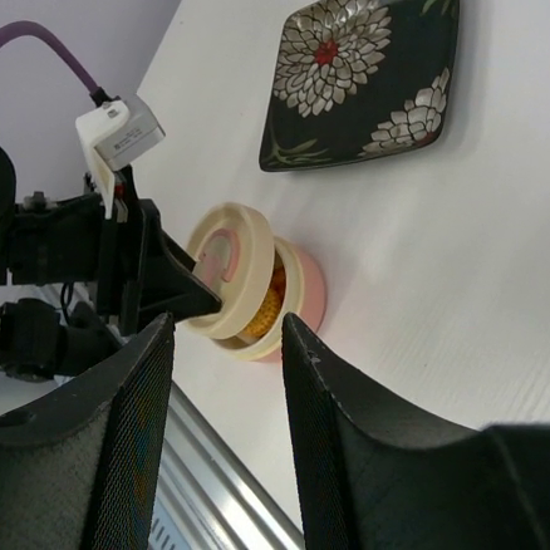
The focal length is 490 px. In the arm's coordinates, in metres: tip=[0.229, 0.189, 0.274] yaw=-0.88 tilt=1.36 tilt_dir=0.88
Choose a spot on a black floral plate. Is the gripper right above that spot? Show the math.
Black floral plate: pixel (367, 54)
Going straight down, the gripper lands at: (483, 399)
Error right in the picture ≈ -0.040 m
Error up in the picture ≈ 0.321 m
Picture right, in the arm's axes = (cos(yaw), sin(yaw)) = (cos(-0.88), sin(-0.88)) = (0.637, -0.771)
Picture up, in the arm's axes = (-sin(yaw), cos(yaw)) = (0.771, 0.637)
Move = error right × picture right + error up × picture up = -0.040 × (0.637, -0.771) + 0.321 × (0.771, 0.637) = (0.222, 0.235) m
Target = tip + move = (0.229, 0.189) + (0.222, 0.235) = (0.451, 0.424) m
Distance to move = √(0.222² + 0.235²) = 0.323 m
Lined up (within 0.02 m)? 0.323 ≥ 0.02, so no
